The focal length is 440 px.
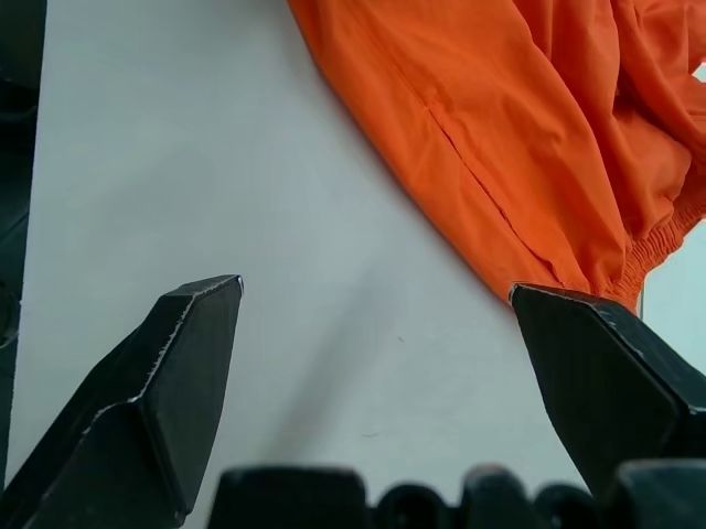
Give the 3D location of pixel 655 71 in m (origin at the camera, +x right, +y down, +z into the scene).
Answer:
(0.182, -0.114, 0.252)

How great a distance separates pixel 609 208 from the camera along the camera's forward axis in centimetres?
22.5

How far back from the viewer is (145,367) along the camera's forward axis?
6.0 cm

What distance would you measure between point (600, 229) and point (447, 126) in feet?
0.333

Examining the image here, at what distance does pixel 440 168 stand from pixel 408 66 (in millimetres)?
47

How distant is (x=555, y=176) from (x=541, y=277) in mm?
54

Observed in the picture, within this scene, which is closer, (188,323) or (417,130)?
(188,323)

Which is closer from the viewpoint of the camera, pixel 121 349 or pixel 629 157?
pixel 121 349

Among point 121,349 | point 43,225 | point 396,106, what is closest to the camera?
point 121,349

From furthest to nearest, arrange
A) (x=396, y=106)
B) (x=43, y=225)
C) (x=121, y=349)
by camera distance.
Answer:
(x=396, y=106) → (x=43, y=225) → (x=121, y=349)

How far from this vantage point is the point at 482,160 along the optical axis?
212 millimetres

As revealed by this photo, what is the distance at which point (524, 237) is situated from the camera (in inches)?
8.56

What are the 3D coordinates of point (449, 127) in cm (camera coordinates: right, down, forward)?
(4.8, -6.5, 20.4)

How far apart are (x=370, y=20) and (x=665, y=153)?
20.1 centimetres

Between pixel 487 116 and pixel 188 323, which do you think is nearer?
pixel 188 323

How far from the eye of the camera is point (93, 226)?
5.84 inches

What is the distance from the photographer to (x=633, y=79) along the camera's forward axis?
257 mm

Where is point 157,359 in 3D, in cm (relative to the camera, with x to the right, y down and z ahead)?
(-2.7, 1.4, 6.1)

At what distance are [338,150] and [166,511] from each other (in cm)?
16.0

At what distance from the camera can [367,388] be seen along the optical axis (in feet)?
0.637

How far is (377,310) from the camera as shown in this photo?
0.199m

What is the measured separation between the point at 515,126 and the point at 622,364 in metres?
0.183

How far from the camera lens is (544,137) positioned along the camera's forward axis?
22.0 cm
